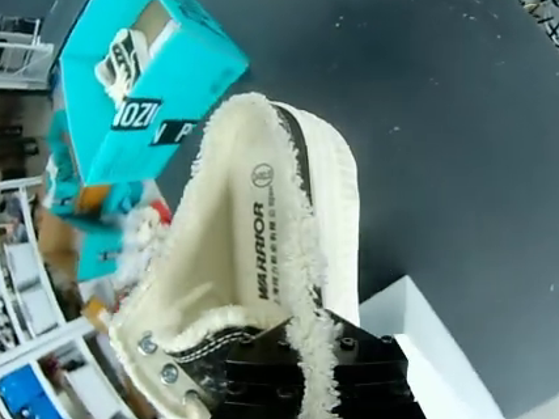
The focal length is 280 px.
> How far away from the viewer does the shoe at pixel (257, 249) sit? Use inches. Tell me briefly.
The range from the camera to the shoe at pixel (257, 249) is 5.2 inches.
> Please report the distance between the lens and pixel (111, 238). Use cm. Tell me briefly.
The distance between the lens and pixel (111, 238) is 136.6 centimetres.
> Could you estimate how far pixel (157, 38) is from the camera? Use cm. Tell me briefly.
Measured from the camera, pixel (157, 38) is 46.1 centimetres away.
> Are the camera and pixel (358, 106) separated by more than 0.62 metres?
no
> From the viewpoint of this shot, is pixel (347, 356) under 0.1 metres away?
yes
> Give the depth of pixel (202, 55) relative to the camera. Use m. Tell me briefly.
The range from the camera to pixel (202, 55) is 0.303 metres.
